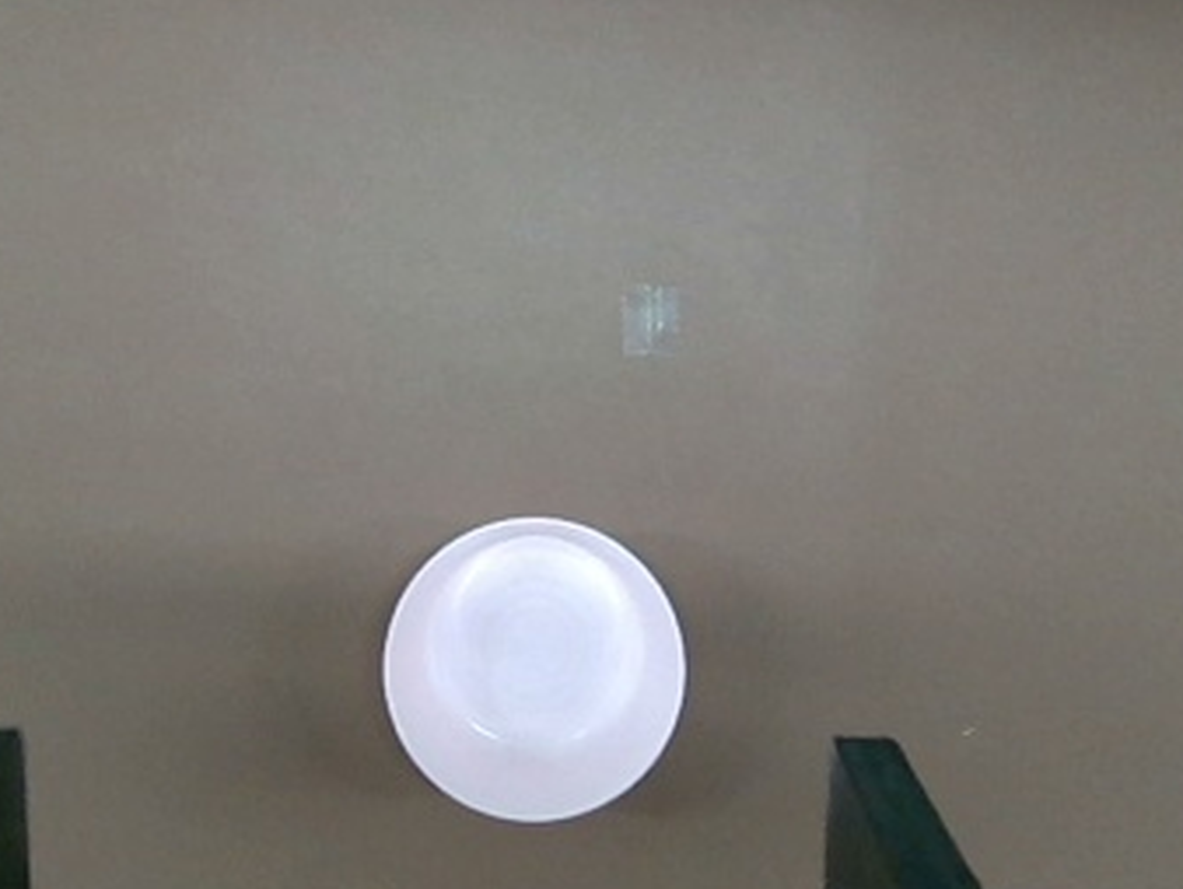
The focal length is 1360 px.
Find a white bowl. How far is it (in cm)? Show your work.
Location: (533, 656)
Edges: (535, 519), (535, 820)
Span in pixels = 820 − 519 = 301 px
Actual span ≈ 12.0 cm
Depth = focal length × actual span / span in pixels = 1360 × 12.0 / 301 = 54.2 cm
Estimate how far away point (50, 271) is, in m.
0.593
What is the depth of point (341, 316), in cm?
59.1
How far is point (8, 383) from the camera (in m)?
0.589
